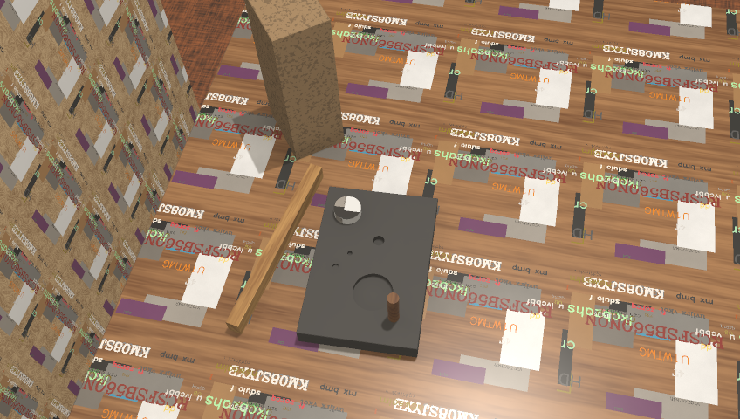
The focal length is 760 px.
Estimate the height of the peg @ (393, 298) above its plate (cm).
5
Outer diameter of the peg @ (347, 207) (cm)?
3
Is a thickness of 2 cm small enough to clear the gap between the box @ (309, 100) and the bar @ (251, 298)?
Yes
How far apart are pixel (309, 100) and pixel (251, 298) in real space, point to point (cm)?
24
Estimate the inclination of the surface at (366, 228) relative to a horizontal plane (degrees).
0
